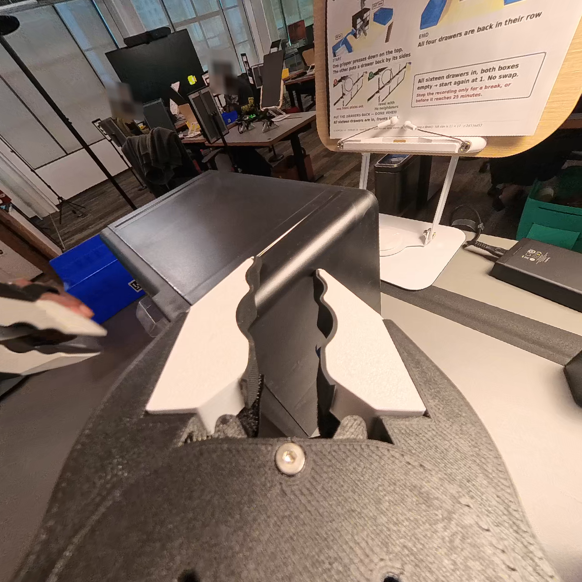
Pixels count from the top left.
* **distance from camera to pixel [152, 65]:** 4.73 m
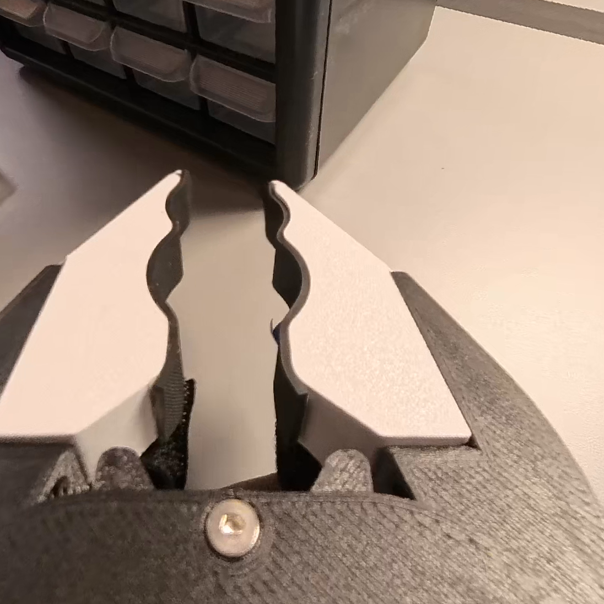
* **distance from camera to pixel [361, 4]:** 0.17 m
